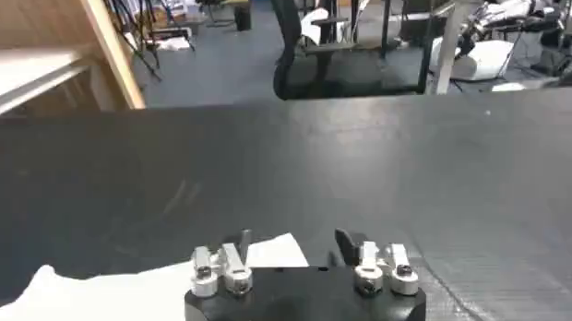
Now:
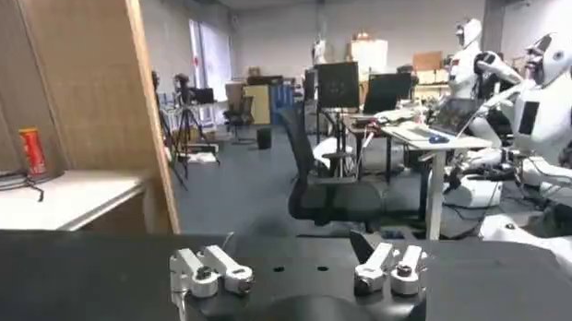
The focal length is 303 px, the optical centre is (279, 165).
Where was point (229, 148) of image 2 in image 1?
[204, 31]
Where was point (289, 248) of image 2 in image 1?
[272, 114]
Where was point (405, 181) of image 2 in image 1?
[401, 57]
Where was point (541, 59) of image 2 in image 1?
out of view
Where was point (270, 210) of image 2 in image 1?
[254, 96]
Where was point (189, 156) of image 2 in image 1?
[158, 43]
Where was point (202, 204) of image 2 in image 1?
[179, 94]
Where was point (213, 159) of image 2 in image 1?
[186, 44]
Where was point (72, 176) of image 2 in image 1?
out of view
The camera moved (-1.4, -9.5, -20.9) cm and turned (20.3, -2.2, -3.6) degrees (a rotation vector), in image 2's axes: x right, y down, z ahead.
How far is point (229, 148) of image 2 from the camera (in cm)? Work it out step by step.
Match in image 1: (204, 31)
Lens distortion: small
With the camera's turn undone = (204, 31) rotated by (-20.3, 2.2, 3.6) degrees = (227, 143)
Shift in y = 143 - 148 = -5 px, too small to triangulate
Depth ≈ 591.5 cm
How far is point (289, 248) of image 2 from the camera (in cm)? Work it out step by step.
Match in image 1: (272, 114)
Lens distortion: small
With the camera's turn undone = (272, 114) rotated by (-20.3, 2.2, 3.6) degrees = (284, 222)
Shift in y = 222 - 248 = -26 px
Pixels from centre = 222 - 165 = 57 px
Depth = (focal length · move down - pixels from centre · move ahead) / shift = (303 · (-9.5) - 57 · (-20.9)) / (-26) = (-2878.5 - (-1191.3)) / (-26) = -1687.2 / (-26) = 64.9 cm
